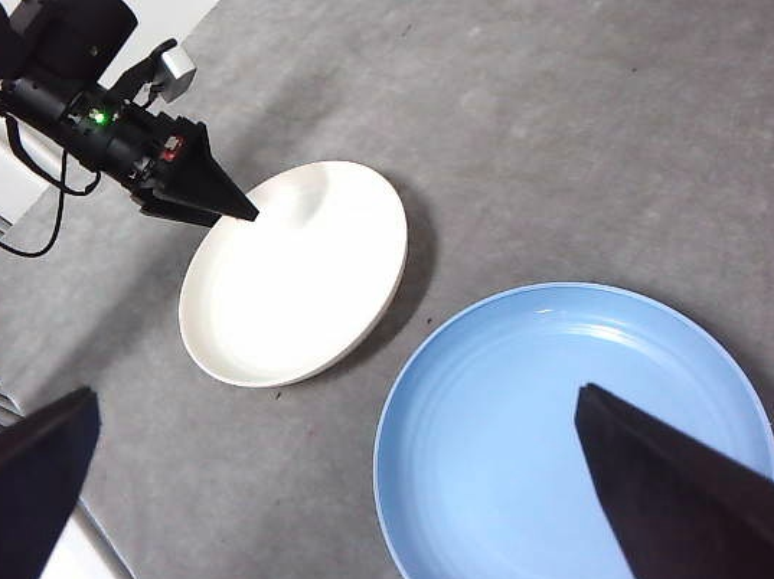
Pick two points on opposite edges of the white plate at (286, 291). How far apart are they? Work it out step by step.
Real span ≈ 19.5 cm
Edge pixels: (202, 368), (388, 182)
Span in pixels = √((388 - 202)² + (368 - 182)²) = 263 px
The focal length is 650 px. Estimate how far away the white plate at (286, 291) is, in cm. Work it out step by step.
Distance = focal length · real span / span in pixels = 650 · 19.5 / 263 = 48.2 cm
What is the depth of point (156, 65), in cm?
46.5
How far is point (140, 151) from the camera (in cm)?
43.1
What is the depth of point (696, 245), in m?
0.384
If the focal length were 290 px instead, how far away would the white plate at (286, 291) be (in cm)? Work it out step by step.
Distance = focal length · real span / span in pixels = 290 · 19.5 / 263 = 21.5 cm
